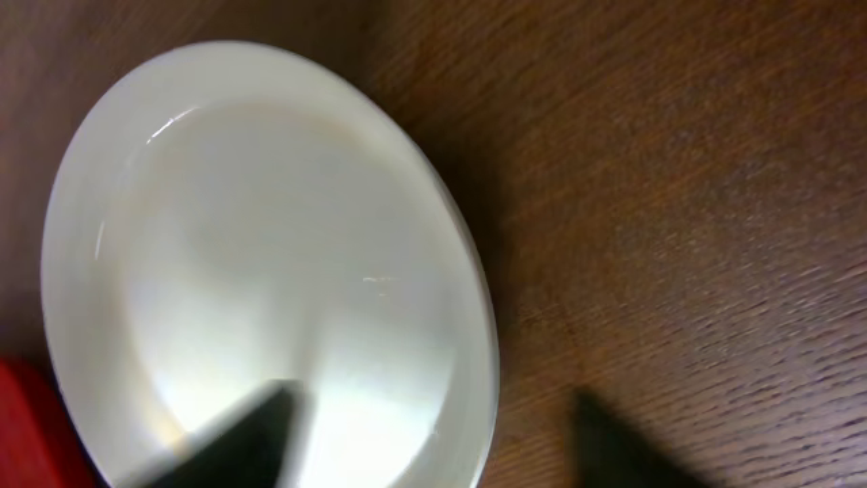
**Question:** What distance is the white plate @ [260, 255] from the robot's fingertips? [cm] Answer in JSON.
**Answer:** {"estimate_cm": 9.9}

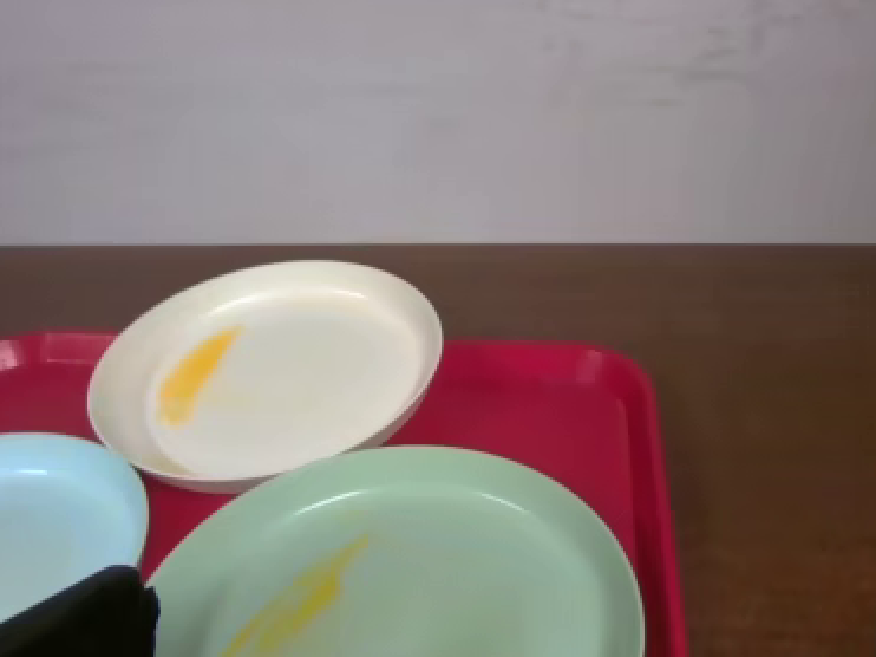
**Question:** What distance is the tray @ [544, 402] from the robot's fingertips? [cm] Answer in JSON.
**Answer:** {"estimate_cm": 33.2}

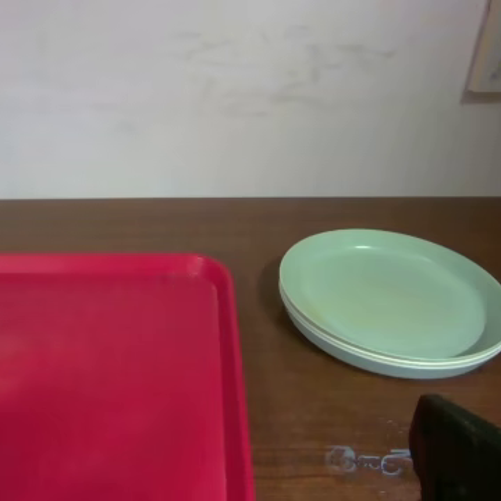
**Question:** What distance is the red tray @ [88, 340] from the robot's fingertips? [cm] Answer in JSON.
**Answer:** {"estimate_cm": 28.8}

